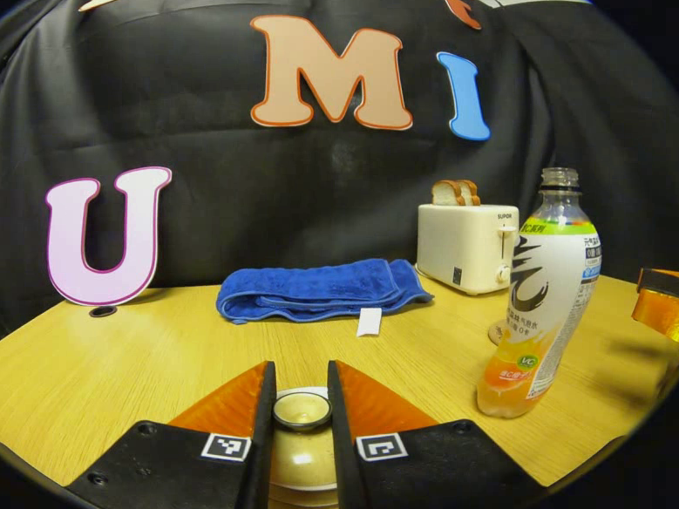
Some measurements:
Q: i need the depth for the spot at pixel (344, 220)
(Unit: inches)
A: That's 21.9 in.
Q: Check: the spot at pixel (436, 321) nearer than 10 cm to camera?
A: No
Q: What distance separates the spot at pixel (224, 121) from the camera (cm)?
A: Approximately 43.1 cm.
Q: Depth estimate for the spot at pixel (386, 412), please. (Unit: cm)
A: 9.0 cm or so.
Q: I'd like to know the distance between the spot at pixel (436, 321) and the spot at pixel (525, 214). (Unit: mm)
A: Close to 513 mm.
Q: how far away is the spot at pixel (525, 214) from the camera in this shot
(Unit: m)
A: About 0.632 m.
